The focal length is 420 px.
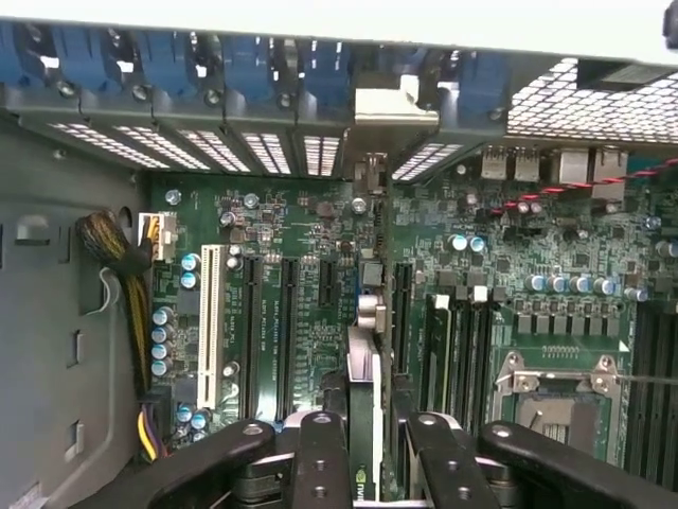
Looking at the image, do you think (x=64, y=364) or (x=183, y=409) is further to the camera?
(x=183, y=409)

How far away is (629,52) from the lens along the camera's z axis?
8.1 cm

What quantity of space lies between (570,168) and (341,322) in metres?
0.14

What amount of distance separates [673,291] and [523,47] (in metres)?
0.23

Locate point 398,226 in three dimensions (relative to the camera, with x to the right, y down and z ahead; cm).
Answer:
(3.3, -1.8, 23.0)

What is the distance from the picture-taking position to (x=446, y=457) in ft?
0.28

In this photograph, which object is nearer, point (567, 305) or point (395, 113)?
point (395, 113)

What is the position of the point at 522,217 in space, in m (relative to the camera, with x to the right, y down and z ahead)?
(0.103, -0.023, 0.231)

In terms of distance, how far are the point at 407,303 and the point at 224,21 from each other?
6.90 inches

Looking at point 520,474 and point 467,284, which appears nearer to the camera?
point 520,474

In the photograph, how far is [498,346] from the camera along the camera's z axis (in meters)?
0.23

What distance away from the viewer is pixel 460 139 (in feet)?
0.42

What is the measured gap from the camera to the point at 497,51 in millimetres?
80

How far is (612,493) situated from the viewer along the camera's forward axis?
7.7 cm

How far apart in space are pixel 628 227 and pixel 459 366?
0.13 m

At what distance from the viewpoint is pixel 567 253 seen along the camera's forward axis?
0.770 ft

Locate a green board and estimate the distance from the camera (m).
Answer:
[317,229], 0.228 m

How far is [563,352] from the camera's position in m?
0.24
